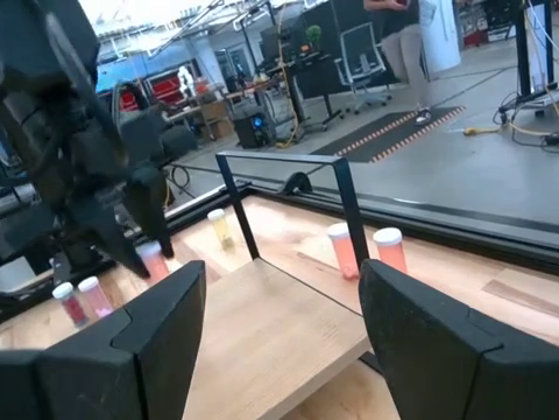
(1) Let me know the depth of the spot at pixel (408,174). In m, please.
Solution: about 2.62 meters
(2) does the camera sit more than 2 meters from the spot at pixel (416,186)
Write 1 for yes and 0 for no.
Solution: 1
(3) Need depth of the spot at pixel (326,37) from the camera. In m, please.
Solution: about 4.28 meters
(4) How far away does the spot at pixel (148,369) sit from the point where this was shot (m)?
Solution: about 0.06 meters
(5) Range to the spot at pixel (299,53) (m)?
Solution: about 4.28 meters
(6) How far does the spot at pixel (363,183) lie from the point of view of this shot (m)?
Solution: about 2.74 meters
(7) How far from the camera would you say the spot at pixel (383,70) is (m)?
Solution: about 4.30 meters
